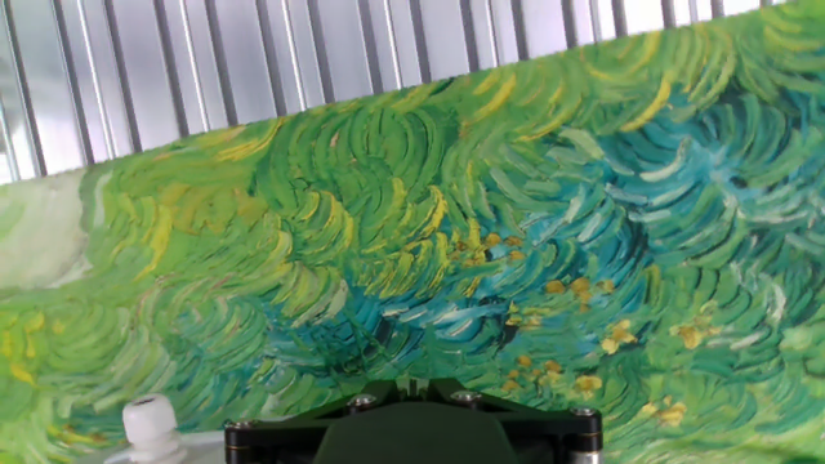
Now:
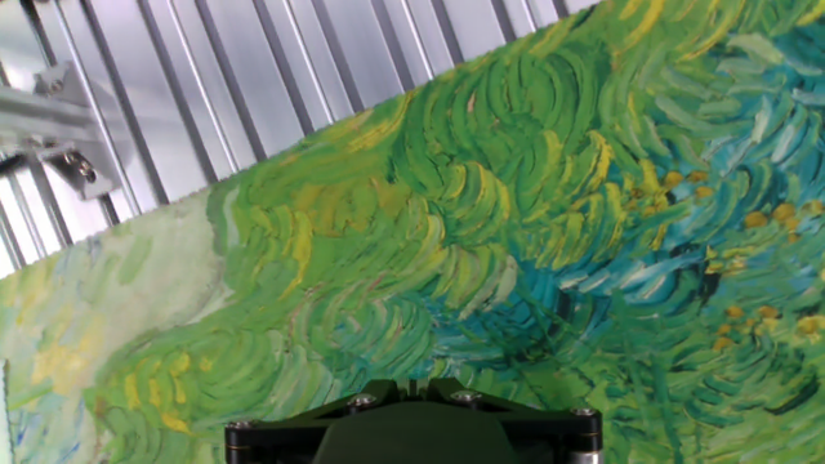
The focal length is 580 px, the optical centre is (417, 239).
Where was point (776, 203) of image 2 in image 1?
[575, 276]
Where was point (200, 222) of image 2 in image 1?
[72, 198]
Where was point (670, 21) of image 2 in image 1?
[515, 105]
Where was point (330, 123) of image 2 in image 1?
[205, 130]
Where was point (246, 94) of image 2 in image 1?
[134, 91]
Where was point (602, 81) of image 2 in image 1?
[449, 145]
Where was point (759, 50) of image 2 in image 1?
[585, 145]
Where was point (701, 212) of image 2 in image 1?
[511, 271]
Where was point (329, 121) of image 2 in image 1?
[204, 129]
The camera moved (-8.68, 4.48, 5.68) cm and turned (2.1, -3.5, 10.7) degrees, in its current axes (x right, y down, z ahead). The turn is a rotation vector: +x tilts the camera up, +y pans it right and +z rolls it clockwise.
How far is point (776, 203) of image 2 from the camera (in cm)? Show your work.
In image 1: (575, 276)
Lens distortion: small
Without the rotation = (575, 276) rotated by (-2.1, 3.5, -10.7) degrees = (620, 264)
Parallax in x = 620 - 776 = -156 px
Pixels from centre = 620 - 417 = 203 px
Depth = (focal length · move right - pixels from centre · move ahead) / parallax = (580 · (-8.68) - 203 · 5.68) / (-156) = (-5034.4 - 1153.04) / (-156) = -6187.44 / (-156) = 39.7 cm
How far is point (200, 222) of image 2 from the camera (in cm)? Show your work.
In image 1: (72, 198)
Lens distortion: small
Without the rotation = (72, 198) rotated by (-2.1, 3.5, -10.7) degrees = (119, 280)
Parallax in x = 119 - 200 = -81 px
Pixels from centre = 119 - 417 = -298 px
Depth = (focal length · move right - pixels from centre · move ahead) / parallax = (580 · (-8.68) - (-298) · 5.68) / (-81) = (-5034.4 - (-1692.64)) / (-81) = -3341.76 / (-81) = 41.3 cm
